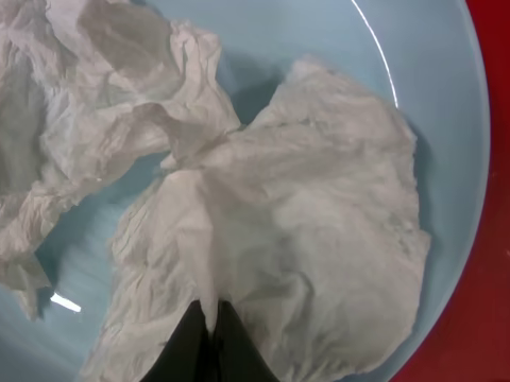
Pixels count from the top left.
For this image, determine the depth of the crumpled white napkin near x=191, y=181. In m, please.
About 0.097m.
Measure the gap from the fingertips to the pale blue plate near x=426, y=96. In m, please.
That's about 0.087m.
In the gripper's own coordinates, how far up or down is the crumpled white napkin near x=191, y=181 from its approach axis? In m, please.
Shift 0.033m up to line up.
